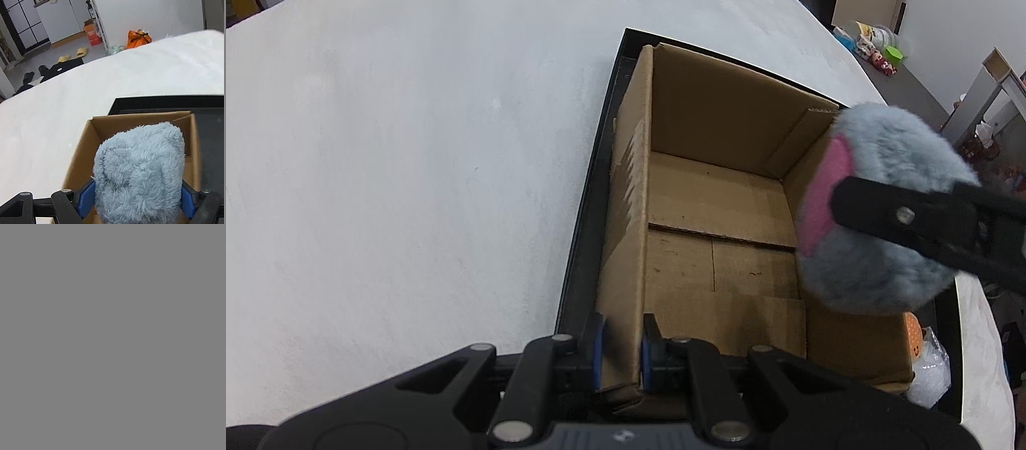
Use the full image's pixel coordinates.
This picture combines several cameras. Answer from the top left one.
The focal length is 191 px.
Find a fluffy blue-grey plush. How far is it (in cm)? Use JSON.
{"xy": [139, 177], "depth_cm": 10.8}
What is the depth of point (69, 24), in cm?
212.0
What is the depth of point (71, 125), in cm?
43.1
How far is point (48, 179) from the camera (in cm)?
34.3
